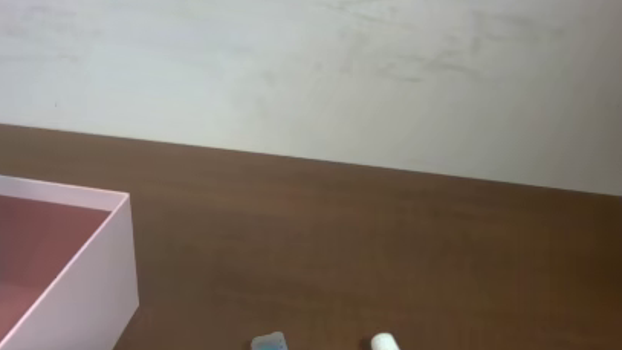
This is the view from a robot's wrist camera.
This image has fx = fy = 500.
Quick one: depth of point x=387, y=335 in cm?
32.6
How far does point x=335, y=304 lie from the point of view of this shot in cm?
38.2
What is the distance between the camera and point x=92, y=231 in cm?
32.3
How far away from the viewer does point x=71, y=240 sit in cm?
32.8
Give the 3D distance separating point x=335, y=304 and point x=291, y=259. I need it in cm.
6.7
